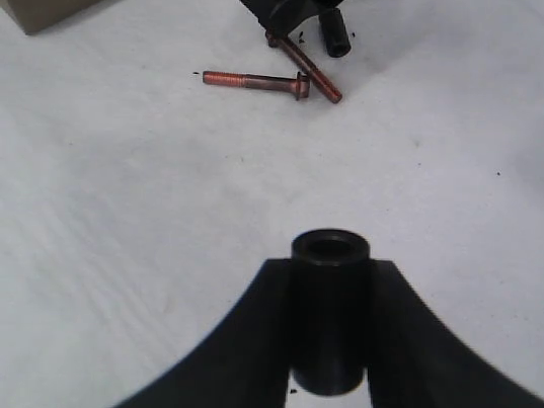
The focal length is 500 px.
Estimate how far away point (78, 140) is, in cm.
31.8
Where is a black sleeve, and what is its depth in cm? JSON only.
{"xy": [330, 316], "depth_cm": 10.2}
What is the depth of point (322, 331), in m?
0.103
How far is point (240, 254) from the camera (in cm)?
30.0
